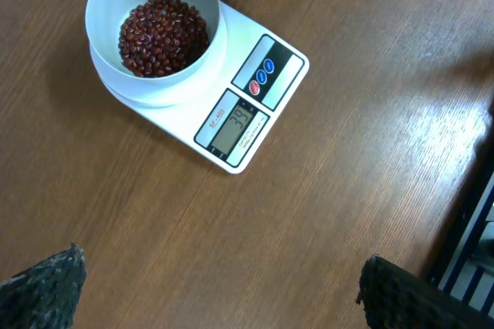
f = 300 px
Tell me the distance between the camera and the display @ (238, 122). (in centimeters) Answer in JSON.
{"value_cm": 31.6}
Check whether the end effector's approach axis comes within 4 cm of the display @ (238, 122). Answer in JSON.
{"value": true}
